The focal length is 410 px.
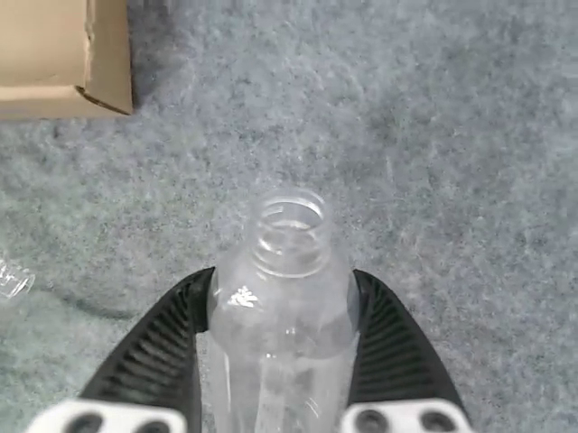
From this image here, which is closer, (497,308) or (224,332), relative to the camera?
(224,332)

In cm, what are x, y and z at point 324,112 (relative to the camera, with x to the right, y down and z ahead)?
(1.3, -5.1, 19.8)

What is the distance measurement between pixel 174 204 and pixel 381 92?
0.12m

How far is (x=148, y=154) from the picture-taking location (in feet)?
0.66

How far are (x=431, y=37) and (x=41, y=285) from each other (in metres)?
0.23

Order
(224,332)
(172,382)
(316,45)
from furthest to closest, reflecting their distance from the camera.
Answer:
(316,45), (224,332), (172,382)

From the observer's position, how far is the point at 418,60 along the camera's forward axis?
19.6cm

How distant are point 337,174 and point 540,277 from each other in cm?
11.6

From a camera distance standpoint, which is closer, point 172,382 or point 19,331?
point 172,382

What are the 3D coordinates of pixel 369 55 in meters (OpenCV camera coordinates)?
(0.035, -0.077, 0.195)

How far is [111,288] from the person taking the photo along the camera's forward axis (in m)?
0.21

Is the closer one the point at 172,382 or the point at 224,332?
the point at 172,382

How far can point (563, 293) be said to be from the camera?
8.22 inches

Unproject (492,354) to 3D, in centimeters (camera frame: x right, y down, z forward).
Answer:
(10.1, 7.2, 21.2)

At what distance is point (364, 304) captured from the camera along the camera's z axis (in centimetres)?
12.2

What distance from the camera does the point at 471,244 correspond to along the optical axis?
0.20m

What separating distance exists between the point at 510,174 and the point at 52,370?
0.25m

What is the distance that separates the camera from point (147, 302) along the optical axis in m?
0.21

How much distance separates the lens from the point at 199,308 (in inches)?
4.63

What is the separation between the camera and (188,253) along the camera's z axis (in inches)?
8.12

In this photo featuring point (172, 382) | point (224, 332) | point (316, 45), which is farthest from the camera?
point (316, 45)

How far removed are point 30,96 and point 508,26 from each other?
21.2cm

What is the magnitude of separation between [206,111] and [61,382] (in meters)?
0.16
